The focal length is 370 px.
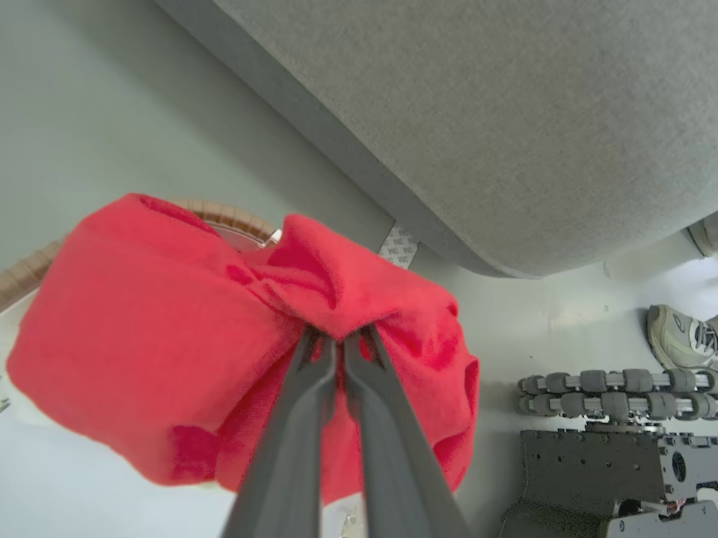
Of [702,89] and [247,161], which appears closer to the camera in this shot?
[702,89]

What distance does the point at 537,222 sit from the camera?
0.940 ft

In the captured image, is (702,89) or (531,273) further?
(531,273)

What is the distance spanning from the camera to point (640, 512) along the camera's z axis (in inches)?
10.84

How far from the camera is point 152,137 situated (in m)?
0.299

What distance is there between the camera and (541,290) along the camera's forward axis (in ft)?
1.691

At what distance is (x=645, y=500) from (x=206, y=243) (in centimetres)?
34.9

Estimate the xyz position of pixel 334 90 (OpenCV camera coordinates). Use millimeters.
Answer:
(-18, -129, 267)

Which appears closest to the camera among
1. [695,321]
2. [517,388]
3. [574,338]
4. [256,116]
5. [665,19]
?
[665,19]

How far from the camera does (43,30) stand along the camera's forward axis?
269 millimetres

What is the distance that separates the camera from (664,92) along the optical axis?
21.0 centimetres

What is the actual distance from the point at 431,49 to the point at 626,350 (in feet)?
1.864

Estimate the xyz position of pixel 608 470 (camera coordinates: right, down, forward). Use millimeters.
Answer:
(202, 164, 294)

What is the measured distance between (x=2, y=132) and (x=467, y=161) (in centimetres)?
33.7

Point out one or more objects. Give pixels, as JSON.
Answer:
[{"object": "red garment", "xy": [167, 351]}]

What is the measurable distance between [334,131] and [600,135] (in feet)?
0.591

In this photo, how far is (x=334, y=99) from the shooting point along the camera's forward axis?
27.2cm

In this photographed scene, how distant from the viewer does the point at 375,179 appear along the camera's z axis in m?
0.320
